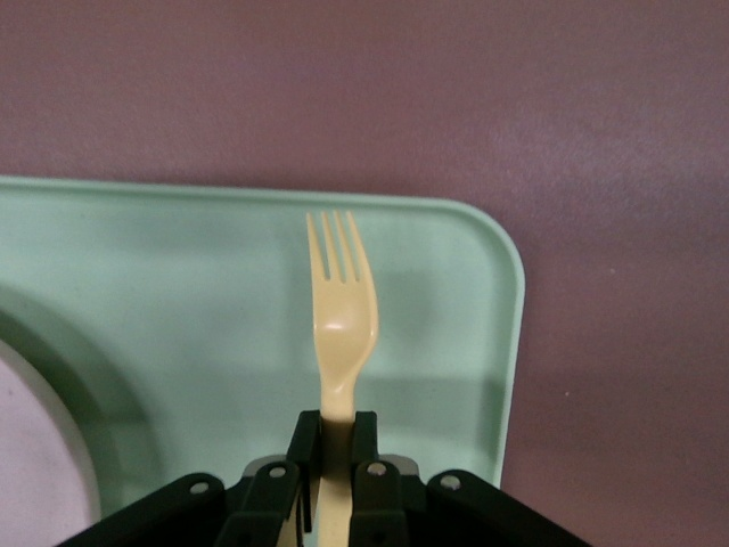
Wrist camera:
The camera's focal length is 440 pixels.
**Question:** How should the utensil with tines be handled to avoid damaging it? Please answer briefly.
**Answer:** Grip the handle gently

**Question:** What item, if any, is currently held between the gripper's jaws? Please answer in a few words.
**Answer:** A pale yellow fork

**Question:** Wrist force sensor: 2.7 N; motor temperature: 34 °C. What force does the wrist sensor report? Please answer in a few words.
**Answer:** 2.7 N

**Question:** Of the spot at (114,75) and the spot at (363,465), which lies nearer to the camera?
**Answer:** The spot at (363,465)

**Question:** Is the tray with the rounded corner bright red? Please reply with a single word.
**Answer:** No

